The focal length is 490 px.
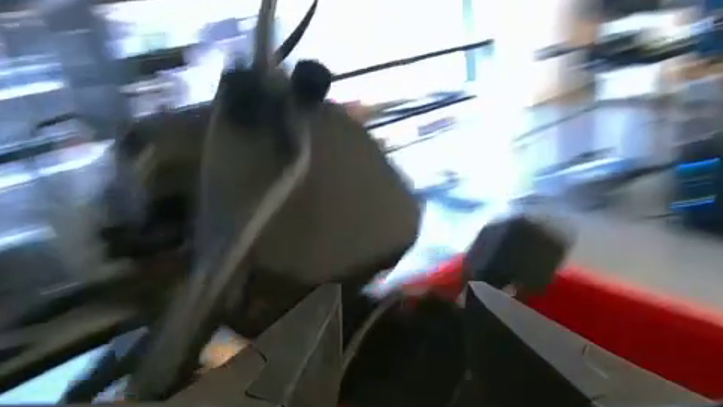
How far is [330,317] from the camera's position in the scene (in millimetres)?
85

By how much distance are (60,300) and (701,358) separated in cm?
105.6

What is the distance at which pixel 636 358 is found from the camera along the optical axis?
557mm

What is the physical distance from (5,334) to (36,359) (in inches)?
4.08

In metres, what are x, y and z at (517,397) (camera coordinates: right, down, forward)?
(0.025, 0.032, 0.078)

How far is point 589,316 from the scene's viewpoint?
1.943 ft

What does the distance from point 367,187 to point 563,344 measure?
0.330ft

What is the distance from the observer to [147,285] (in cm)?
95.5

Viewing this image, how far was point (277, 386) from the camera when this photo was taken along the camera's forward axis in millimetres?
61

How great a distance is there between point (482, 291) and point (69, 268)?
1177 mm

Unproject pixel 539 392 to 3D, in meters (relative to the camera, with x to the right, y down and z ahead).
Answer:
(0.026, 0.028, 0.070)

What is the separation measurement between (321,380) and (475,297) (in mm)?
37

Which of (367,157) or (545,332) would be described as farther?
(367,157)

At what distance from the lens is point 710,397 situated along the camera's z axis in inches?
19.80

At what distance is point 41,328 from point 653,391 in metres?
1.084

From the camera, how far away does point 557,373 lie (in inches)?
2.57

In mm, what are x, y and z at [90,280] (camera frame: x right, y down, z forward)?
(-555, 158, 984)

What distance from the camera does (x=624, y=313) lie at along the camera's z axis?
55.7cm

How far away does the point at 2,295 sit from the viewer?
101.1cm
